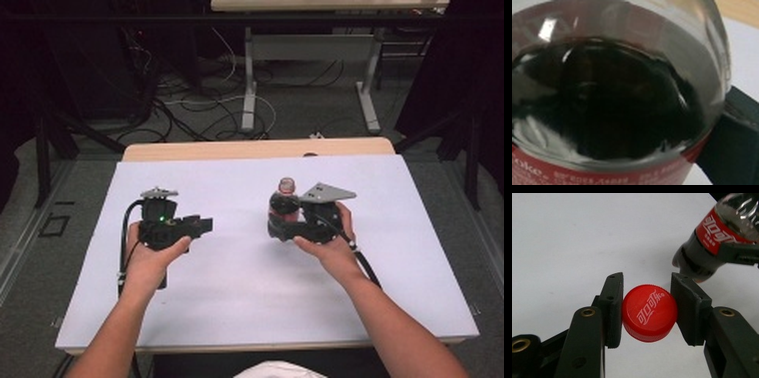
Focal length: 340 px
Checking the spot at (x=636, y=39) against the spot at (x=731, y=157), the one with less depth is the spot at (x=636, y=39).
The estimated depth of the spot at (x=699, y=178) from the camera is 23.3 centimeters.
The estimated depth of the bottle @ (x=597, y=102) from the camera is 6.3 centimeters.
